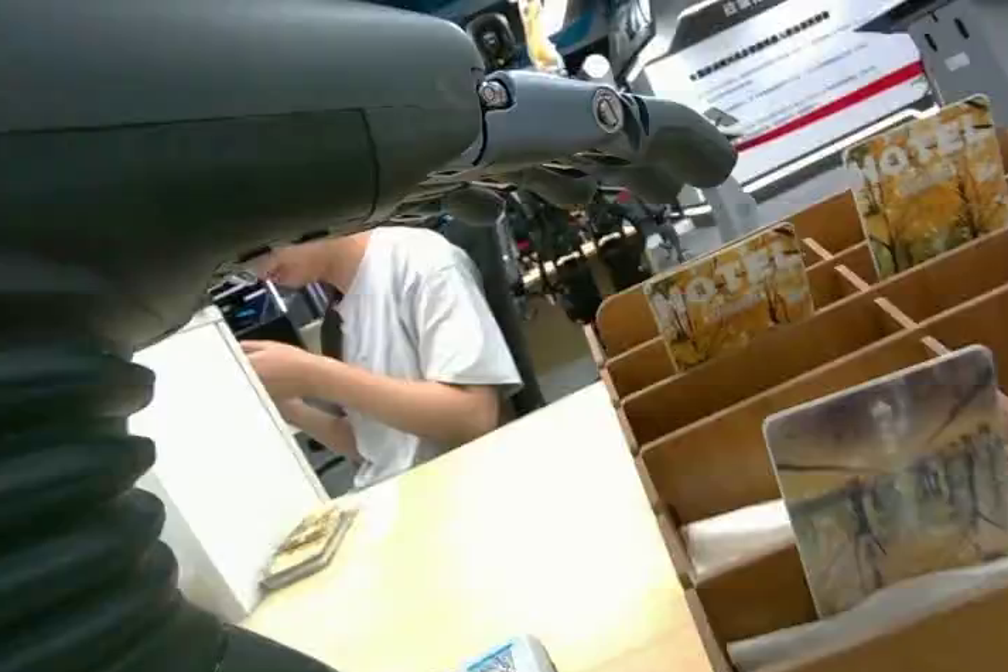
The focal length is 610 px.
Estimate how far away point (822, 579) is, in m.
0.143
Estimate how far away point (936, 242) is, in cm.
21.7
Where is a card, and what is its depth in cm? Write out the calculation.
Location: (889, 456)
Edge pixels: (790, 518), (1003, 446)
Size in the image = sqrt((1003 - 790)^2 + (518 - 446)^2) = 225 px
Real size: about 5.0 cm
Distance from the camera = focal length * real size / size in the image = 610 * 5.0 / 225 = 13.6 cm
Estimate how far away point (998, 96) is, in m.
1.320
